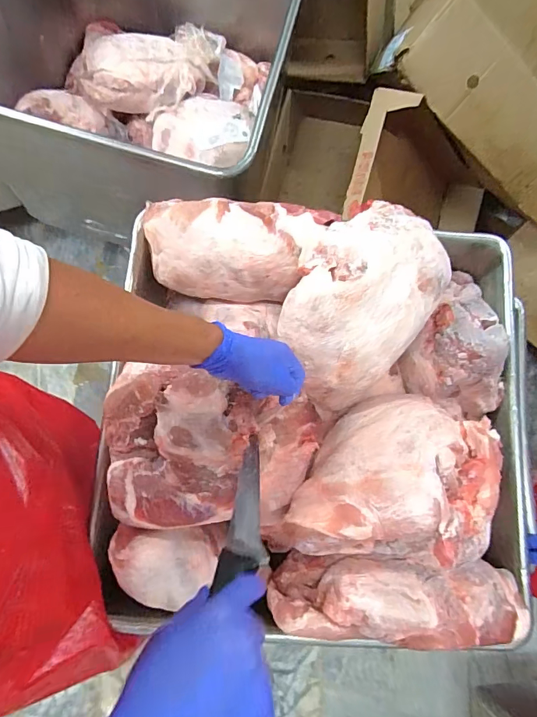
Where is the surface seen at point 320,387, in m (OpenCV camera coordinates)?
(0.077, 0.043, 0.630)

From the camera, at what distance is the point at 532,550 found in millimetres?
698

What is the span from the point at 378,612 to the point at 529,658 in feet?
3.650

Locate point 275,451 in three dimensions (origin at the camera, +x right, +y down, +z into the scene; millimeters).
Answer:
(9, 130, 586)

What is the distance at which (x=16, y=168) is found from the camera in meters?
0.975

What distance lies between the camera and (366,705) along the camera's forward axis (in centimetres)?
117.6

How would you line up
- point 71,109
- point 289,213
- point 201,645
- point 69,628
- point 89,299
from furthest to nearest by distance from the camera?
point 71,109
point 289,213
point 69,628
point 89,299
point 201,645

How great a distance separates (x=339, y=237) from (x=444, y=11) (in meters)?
0.556

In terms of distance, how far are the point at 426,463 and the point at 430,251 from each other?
29.9 centimetres

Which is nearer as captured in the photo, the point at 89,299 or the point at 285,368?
the point at 89,299

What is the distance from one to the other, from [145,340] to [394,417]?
14.32 inches

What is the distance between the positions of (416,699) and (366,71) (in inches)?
68.27

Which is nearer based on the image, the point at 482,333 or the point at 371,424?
the point at 371,424

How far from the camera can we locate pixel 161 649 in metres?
0.281

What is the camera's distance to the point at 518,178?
0.965m

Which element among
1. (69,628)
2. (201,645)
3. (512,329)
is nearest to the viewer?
(201,645)

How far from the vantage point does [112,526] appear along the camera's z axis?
0.603 meters

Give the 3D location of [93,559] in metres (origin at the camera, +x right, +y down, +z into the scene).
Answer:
(-0.243, 0.280, 0.583)

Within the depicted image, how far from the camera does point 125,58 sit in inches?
42.54

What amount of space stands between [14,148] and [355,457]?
97.9 cm

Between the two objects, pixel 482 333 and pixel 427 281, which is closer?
pixel 427 281

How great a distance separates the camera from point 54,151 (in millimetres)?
934

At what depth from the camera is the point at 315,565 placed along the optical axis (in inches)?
23.59
